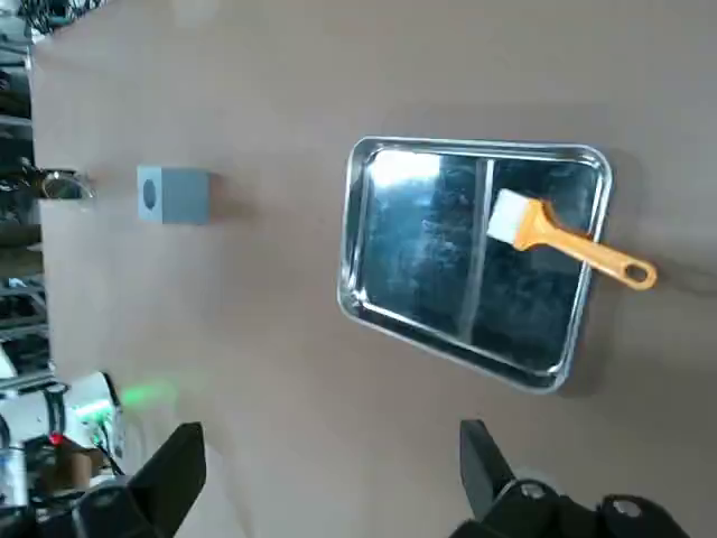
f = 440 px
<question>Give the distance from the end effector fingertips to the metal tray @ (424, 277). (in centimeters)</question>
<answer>31.3 cm</answer>
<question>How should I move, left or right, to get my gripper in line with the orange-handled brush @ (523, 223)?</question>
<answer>right</answer>
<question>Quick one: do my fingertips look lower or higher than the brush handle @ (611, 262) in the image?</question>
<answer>lower</answer>
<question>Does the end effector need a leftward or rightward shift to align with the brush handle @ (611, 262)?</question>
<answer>right</answer>
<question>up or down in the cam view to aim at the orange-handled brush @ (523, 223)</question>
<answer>up</answer>
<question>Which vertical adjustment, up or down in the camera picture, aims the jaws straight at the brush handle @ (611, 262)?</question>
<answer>up</answer>
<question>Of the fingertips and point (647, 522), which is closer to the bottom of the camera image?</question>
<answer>point (647, 522)</answer>
